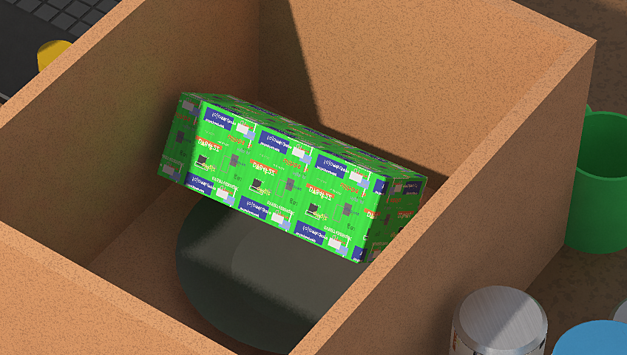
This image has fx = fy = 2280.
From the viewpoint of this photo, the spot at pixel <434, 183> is 1.83 m away.
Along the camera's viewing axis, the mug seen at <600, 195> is 1.75 m out.
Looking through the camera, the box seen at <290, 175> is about 1.70 m away.
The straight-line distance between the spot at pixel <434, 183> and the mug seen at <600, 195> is 0.15 m.
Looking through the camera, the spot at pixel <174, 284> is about 1.76 m away.
